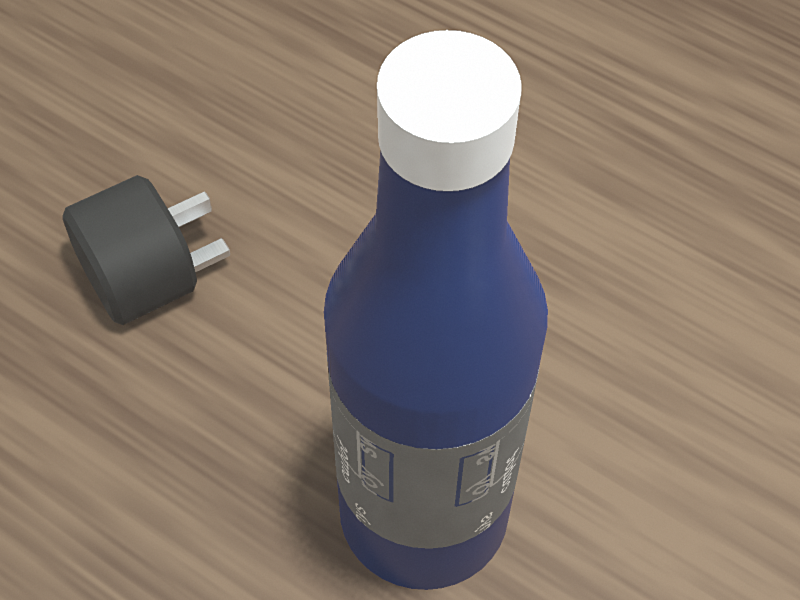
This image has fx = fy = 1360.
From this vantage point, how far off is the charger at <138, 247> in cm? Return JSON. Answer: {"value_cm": 49.0}
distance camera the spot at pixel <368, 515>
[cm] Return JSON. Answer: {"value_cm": 42.6}
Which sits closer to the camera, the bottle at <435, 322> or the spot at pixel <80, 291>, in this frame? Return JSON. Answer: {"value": "bottle at <435, 322>"}
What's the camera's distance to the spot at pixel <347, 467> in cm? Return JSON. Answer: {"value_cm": 41.1}
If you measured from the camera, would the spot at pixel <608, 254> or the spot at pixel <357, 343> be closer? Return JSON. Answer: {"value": "spot at pixel <357, 343>"}
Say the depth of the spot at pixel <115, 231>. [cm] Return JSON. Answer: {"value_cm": 49.2}
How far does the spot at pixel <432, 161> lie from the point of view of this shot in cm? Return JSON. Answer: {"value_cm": 28.3}
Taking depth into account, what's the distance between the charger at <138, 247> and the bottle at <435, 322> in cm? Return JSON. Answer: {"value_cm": 19.2}
